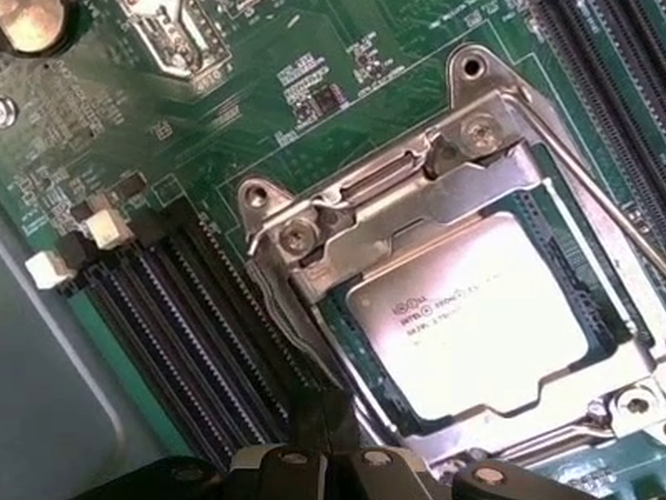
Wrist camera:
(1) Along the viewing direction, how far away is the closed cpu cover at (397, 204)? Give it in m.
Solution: approx. 0.145 metres
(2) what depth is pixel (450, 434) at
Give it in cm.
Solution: approx. 15.9 centimetres
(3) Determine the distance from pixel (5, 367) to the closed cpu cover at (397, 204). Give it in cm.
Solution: approx. 9.8 centimetres
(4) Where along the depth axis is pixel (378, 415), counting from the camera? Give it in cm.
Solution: approx. 16.4 centimetres
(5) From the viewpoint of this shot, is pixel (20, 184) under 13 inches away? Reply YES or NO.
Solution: YES
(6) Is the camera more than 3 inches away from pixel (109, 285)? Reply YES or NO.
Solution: YES
